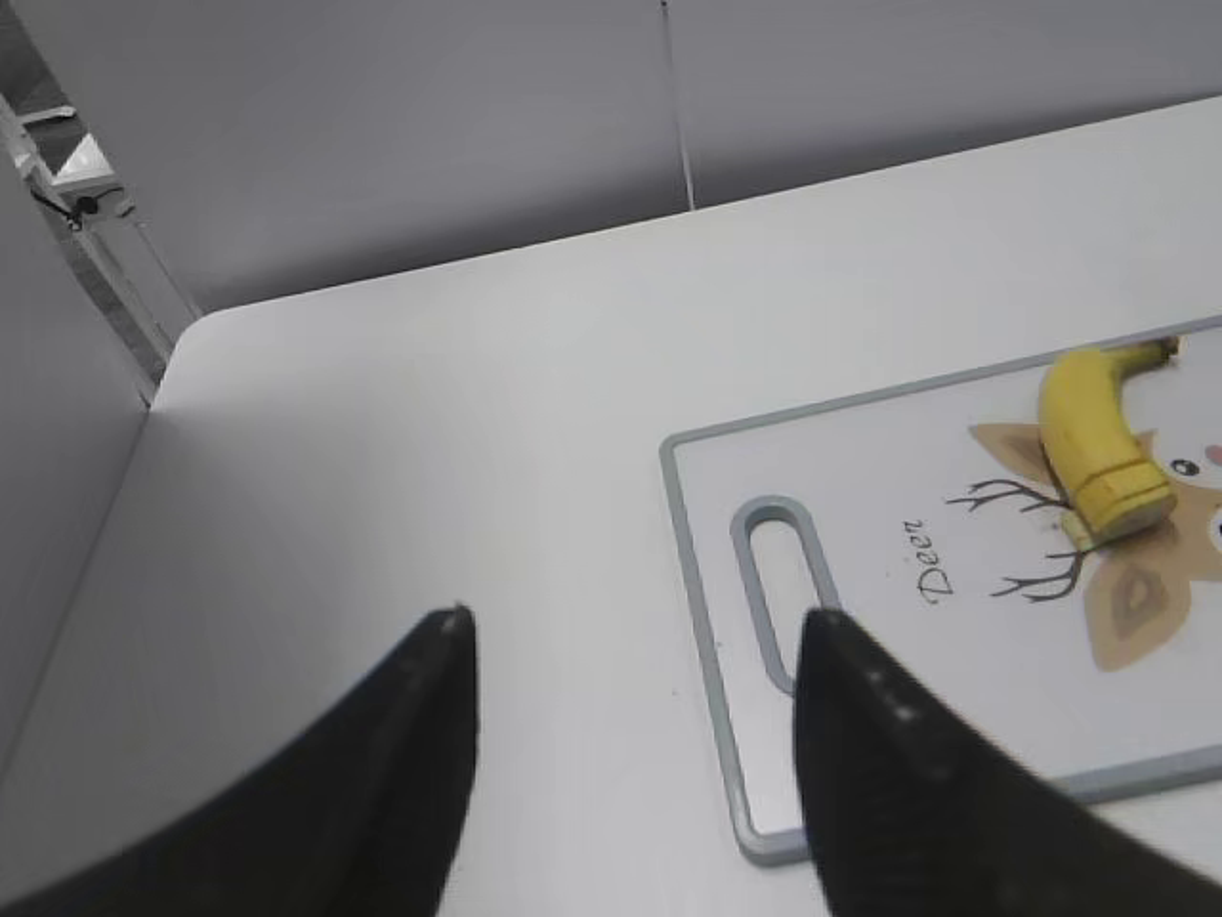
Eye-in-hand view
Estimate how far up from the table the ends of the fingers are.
26.7 centimeters.

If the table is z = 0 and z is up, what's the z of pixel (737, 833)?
0.0 centimeters.

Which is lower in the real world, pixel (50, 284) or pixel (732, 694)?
Pixel (732, 694).

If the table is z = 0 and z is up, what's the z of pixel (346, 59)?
13.6 centimeters.

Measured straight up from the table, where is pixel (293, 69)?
13.7 centimeters.

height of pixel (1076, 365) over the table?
3.6 centimeters.

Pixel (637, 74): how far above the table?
8.9 centimeters.

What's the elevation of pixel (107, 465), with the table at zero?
1.5 centimeters.

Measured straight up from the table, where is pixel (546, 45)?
12.0 centimeters.

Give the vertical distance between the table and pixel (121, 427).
1.6 centimeters.

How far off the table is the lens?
37.5 centimeters.

